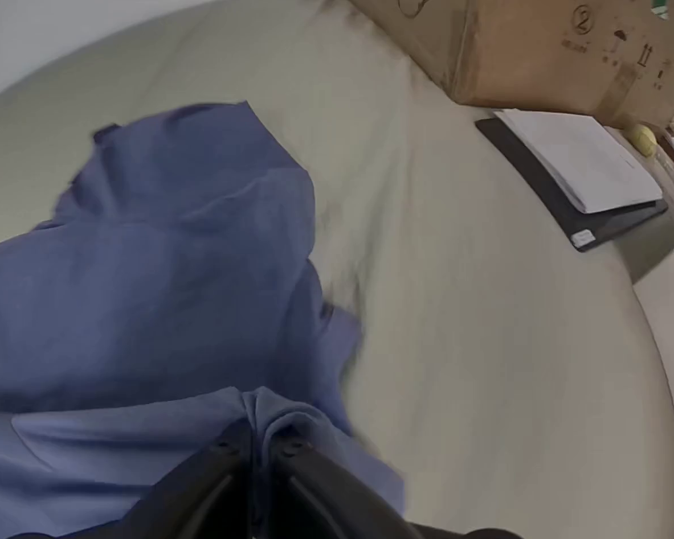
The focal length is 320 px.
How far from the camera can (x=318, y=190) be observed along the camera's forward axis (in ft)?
0.795

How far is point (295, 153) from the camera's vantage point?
0.263m

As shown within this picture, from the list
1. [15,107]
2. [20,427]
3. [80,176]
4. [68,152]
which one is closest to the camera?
[20,427]

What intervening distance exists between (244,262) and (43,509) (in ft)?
0.705

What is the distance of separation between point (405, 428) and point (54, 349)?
0.230 metres

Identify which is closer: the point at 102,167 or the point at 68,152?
the point at 102,167

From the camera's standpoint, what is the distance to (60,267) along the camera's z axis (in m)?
0.180

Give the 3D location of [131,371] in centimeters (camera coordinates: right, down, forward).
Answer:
(-12.0, 6.1, 15.8)

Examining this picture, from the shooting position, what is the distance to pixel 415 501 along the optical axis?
145 millimetres

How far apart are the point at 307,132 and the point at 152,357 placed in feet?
0.748

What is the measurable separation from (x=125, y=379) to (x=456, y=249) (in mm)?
235

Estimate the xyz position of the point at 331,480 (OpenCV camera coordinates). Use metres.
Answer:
(0.001, 0.052, 0.070)

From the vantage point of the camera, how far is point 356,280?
0.207 m

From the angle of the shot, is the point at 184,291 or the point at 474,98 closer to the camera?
the point at 184,291

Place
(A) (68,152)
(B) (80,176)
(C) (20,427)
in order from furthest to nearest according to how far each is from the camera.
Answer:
(A) (68,152)
(B) (80,176)
(C) (20,427)

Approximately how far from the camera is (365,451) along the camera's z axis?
0.153 metres

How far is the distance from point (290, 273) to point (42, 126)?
47.4 cm

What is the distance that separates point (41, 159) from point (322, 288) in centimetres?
38.8

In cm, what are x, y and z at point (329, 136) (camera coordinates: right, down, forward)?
(-0.3, -11.9, 27.7)

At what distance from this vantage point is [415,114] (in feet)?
1.003

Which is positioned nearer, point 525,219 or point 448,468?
point 448,468

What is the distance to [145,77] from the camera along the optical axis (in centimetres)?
35.4

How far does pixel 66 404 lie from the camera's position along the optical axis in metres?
0.139
